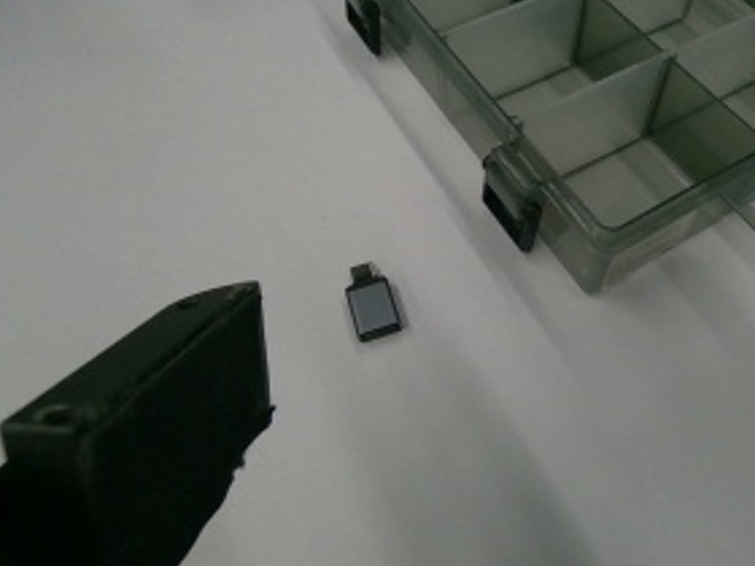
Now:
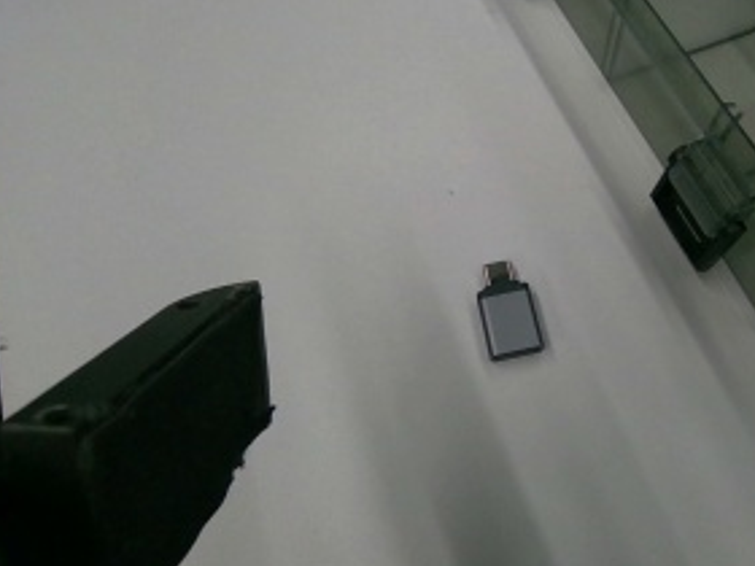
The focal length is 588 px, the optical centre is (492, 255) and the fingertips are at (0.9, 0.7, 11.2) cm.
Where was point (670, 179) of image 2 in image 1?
[487, 181]
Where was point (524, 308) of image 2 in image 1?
[384, 296]
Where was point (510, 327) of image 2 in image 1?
[373, 312]
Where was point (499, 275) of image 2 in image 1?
[363, 273]
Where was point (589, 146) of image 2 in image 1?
[435, 170]
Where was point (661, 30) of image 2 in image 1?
[463, 71]
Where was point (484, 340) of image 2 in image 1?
[352, 326]
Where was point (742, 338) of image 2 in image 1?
[563, 300]
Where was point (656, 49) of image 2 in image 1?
[463, 86]
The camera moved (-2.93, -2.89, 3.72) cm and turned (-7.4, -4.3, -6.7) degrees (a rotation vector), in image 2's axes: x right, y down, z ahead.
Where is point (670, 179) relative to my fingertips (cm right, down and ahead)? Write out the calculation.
Match in image 1: (487, 181)
Lens distortion: small
Without the rotation = (487, 181) rotated by (7.4, 4.3, 6.7) degrees = (545, 104)
Shift in x = 545 − 670 = -125 px
Pixels from centre = 545 − 492 = 53 px
Depth = (focal length × move right − pixels from centre × move ahead) ÷ shift = (588 × (-2.93) − 53 × 3.72) ÷ (-125) = (-1722.84 − 197.16) ÷ (-125) = -1920 ÷ (-125) = 15.4 cm
Right of the camera = (x − centre x) × depth ÷ focal length = (670 − 492) × 15.4 ÷ 588 = 4.7 cm
Down from the camera = (y − centre y) × depth ÷ focal length = (179 − 255) × 15.4 ÷ 588 = -2.0 cm
Offset = (right, down, depth) − fingertips = (4.7, -2.0, 15.4) − (0.9, 0.7, 11.2) = (3.8, -2.7, 4.2) cm
Is that point where the fingertips would close? no
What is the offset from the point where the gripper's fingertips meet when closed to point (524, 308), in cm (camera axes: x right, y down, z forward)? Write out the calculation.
Match in image 1: (384, 296)
Lens distortion: small
Without the rotation = (384, 296) rotated by (7.4, 4.3, 6.7) degrees = (429, 210)
Shift in y = 210 − 308 = -98 px
Pixels from centre = 210 − 255 = -45 px
Depth = (focal length × move down − pixels from centre × move ahead) ÷ shift = (588 × (-2.89) − (-45) × 3.72) ÷ (-98) = (-1699.32 − (-167.4)) ÷ (-98) = -1531.92 ÷ (-98) = 15.6 cm
Right of the camera = (x − centre x) × depth ÷ focal length = (524 − 492) × 15.6 ÷ 588 = 0.8 cm
Down from the camera = (y − centre y) × depth ÷ focal length = (308 − 255) × 15.6 ÷ 588 = 1.4 cm
Offset = (right, down, depth) − fingertips = (0.8, 1.4, 15.6) − (0.9, 0.7, 11.2) = (-0.1, 0.7, 4.4) cm
Is that point where the fingertips would close? no
